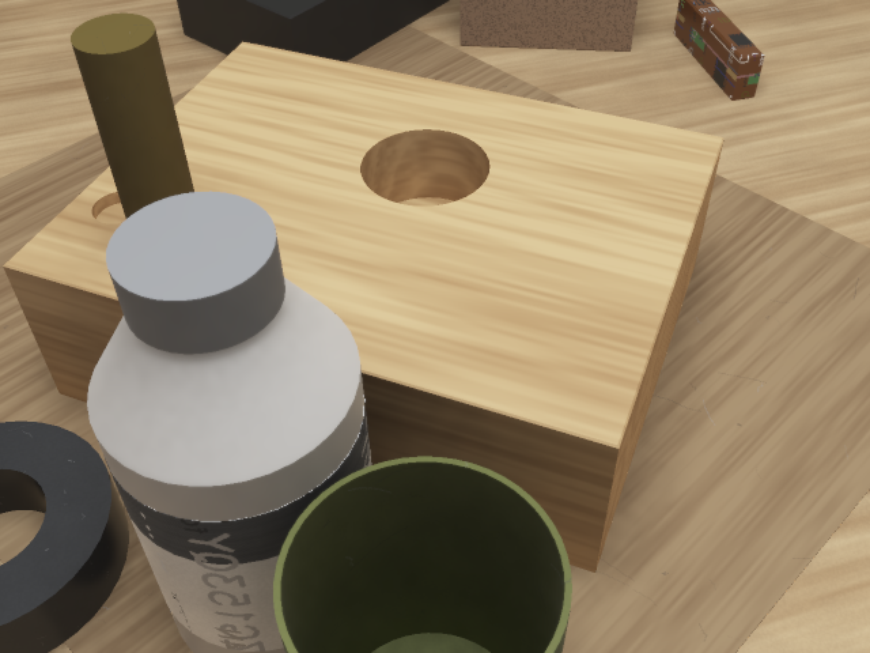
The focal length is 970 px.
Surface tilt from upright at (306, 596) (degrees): 1
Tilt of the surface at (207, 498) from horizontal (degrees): 90
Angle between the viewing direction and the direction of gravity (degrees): 45
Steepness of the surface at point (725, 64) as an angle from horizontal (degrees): 90
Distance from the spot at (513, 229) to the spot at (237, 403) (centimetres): 11.8
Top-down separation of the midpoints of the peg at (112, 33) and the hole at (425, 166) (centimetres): 7.8
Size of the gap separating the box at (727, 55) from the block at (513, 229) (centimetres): 11.0
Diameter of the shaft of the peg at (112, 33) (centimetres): 1.9
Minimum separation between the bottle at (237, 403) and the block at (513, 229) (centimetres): 0.4
